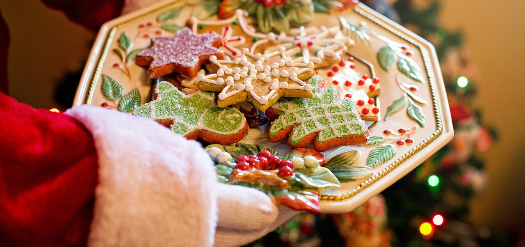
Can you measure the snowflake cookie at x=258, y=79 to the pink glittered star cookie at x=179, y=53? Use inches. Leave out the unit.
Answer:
3.0
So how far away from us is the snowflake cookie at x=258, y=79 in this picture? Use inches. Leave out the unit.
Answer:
16.5
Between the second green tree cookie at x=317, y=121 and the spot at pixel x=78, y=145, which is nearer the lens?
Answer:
spot at pixel x=78, y=145
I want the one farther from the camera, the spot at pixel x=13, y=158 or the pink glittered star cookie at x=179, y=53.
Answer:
pink glittered star cookie at x=179, y=53
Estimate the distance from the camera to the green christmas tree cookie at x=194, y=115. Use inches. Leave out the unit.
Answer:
15.7
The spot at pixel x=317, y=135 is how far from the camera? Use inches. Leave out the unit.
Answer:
15.5
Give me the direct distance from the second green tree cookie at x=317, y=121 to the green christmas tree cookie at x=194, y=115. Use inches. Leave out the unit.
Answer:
3.6
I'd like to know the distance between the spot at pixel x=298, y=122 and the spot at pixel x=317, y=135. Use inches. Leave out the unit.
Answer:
0.7
